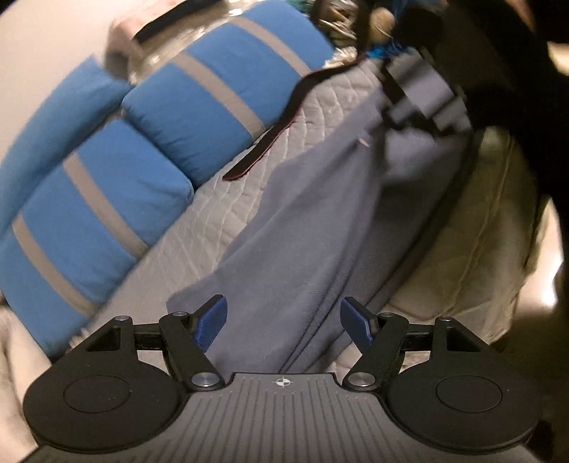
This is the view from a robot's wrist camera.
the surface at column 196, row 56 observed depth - 54 cm.
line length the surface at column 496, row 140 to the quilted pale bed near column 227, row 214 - 41 cm.
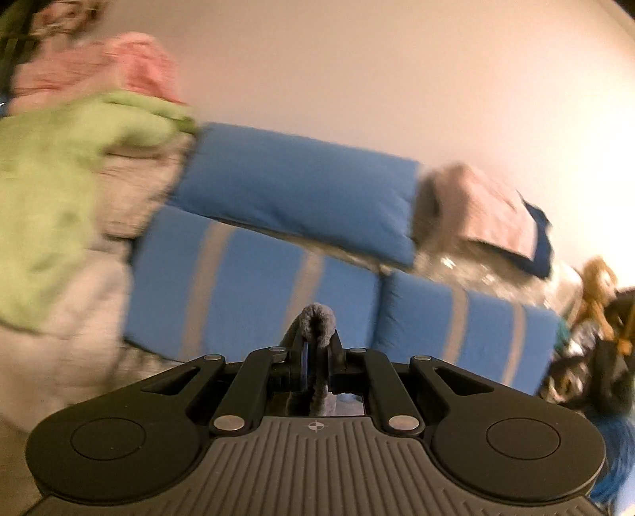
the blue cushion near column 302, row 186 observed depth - 68 cm.
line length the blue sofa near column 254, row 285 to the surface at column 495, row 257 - 63 cm.
